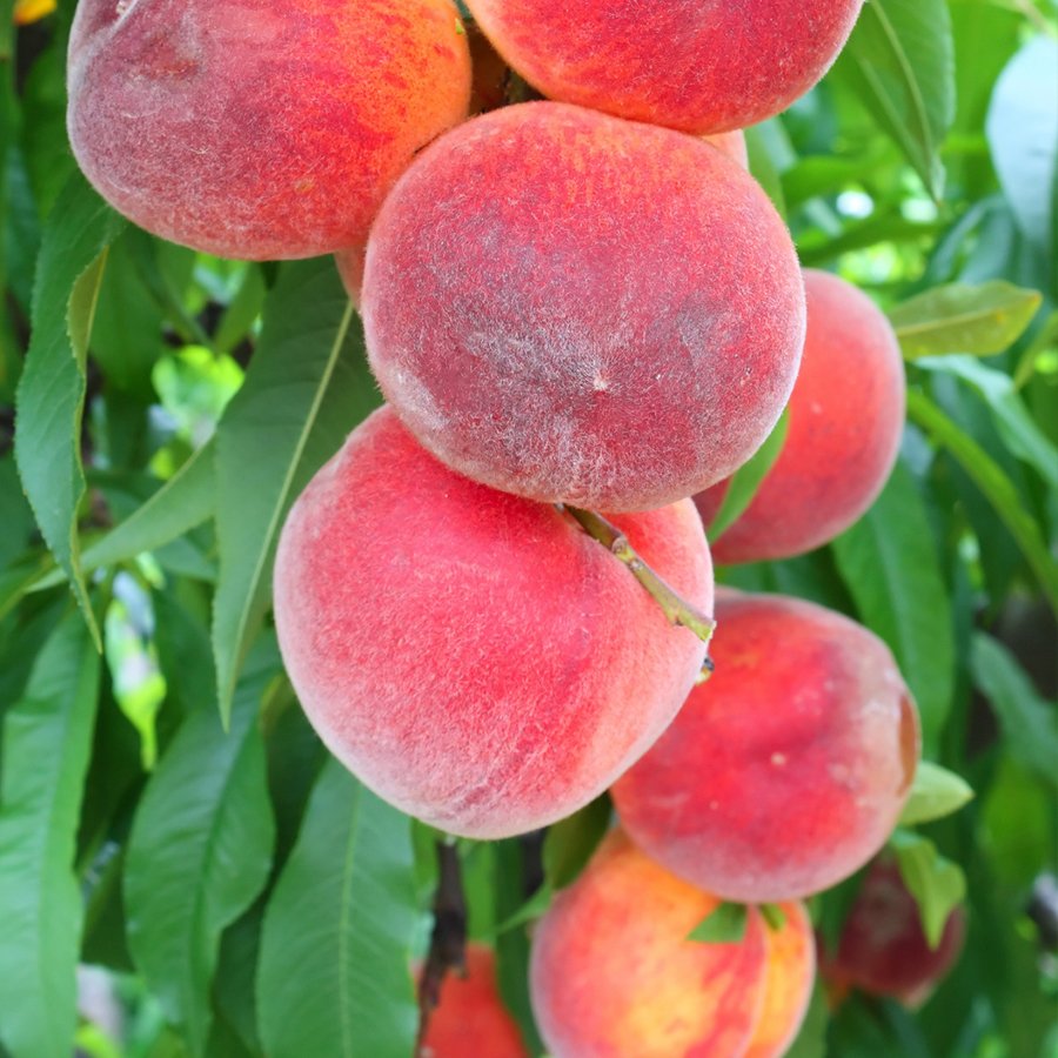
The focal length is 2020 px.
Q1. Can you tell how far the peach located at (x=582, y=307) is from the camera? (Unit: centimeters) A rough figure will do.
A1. About 31 centimeters.

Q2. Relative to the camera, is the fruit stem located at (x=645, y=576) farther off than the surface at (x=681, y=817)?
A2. no

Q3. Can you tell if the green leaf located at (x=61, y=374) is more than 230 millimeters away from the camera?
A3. yes

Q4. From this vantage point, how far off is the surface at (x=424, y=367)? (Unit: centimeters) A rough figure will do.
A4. It's about 32 centimeters away.

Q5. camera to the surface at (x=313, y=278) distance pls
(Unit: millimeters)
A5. It's 426 millimeters away.

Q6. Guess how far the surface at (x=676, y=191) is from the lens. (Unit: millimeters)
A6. Somewhere near 318 millimeters.

